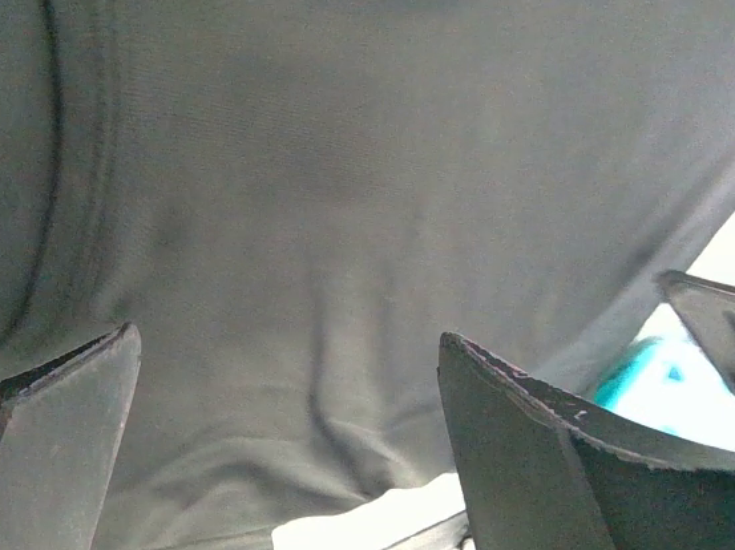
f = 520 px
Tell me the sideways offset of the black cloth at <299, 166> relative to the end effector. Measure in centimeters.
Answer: Right by 0.3cm
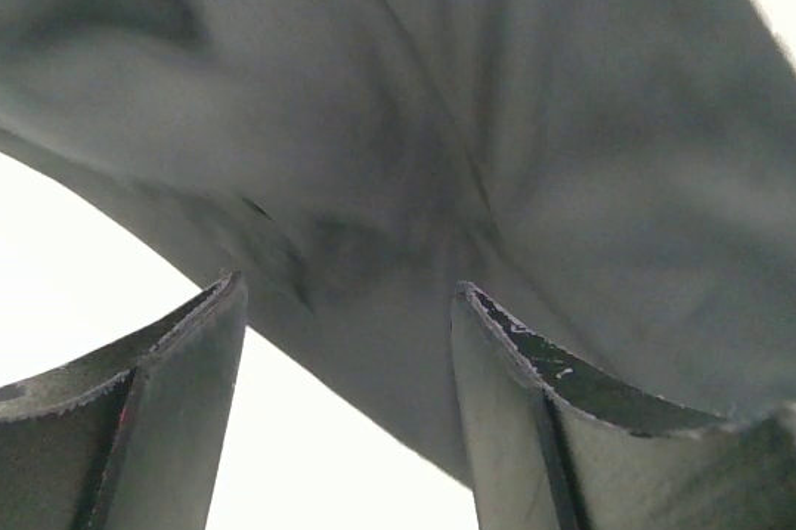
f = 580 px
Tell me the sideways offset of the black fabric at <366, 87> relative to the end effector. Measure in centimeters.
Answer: Right by 0.4cm
